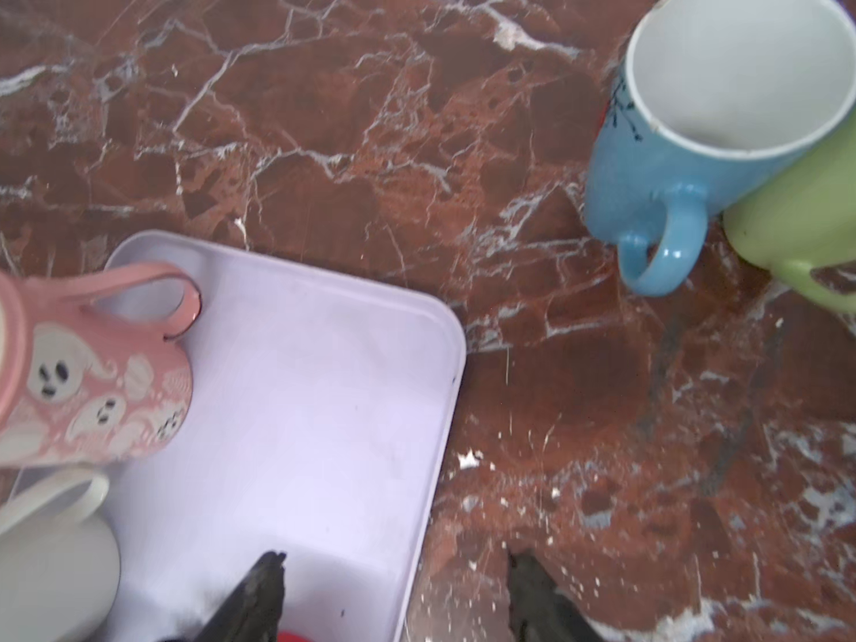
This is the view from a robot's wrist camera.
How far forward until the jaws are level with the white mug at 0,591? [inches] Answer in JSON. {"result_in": 2.4}
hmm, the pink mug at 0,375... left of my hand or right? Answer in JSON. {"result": "left"}
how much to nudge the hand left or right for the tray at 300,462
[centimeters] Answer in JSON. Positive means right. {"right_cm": -5.6}
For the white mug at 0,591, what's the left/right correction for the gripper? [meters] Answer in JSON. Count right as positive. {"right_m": -0.190}
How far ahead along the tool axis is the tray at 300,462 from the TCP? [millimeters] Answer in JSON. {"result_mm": 130}
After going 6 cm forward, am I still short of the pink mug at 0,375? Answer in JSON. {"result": true}
